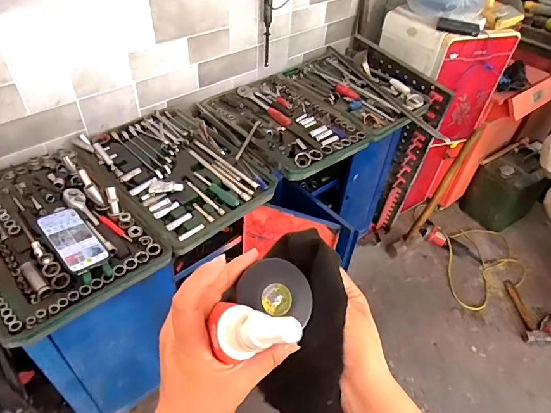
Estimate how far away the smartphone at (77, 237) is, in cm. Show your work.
Opposite edges: (52, 213), (92, 267)
Physical span across the view ≈ 13.0 cm
Span in the image = √((92 − 52)² + (267 − 213)²) = 67 px
Focal length ≈ 380 px
Depth = focal length × physical span / span in the image = 380 × 13.0 / 67 = 73.7 cm
